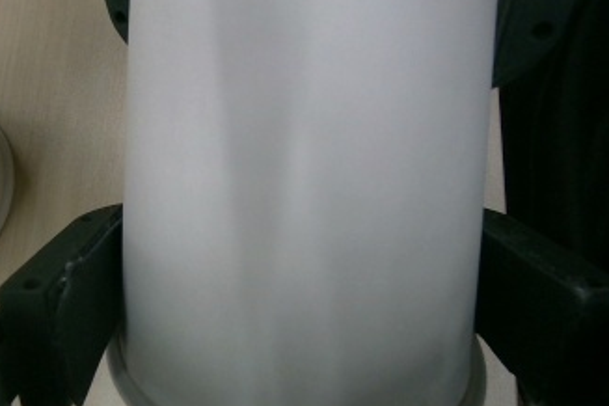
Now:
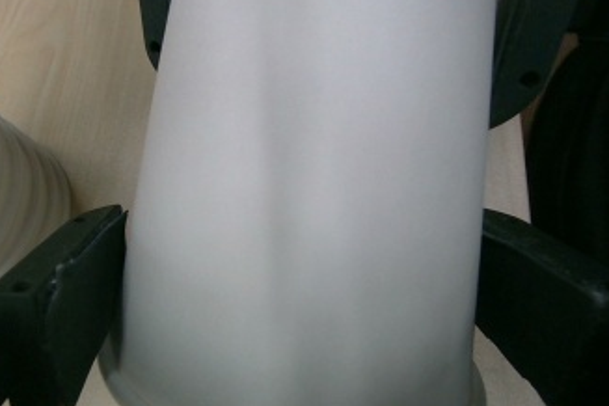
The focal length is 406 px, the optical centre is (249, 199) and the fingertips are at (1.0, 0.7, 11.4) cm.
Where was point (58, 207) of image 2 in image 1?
[4, 173]
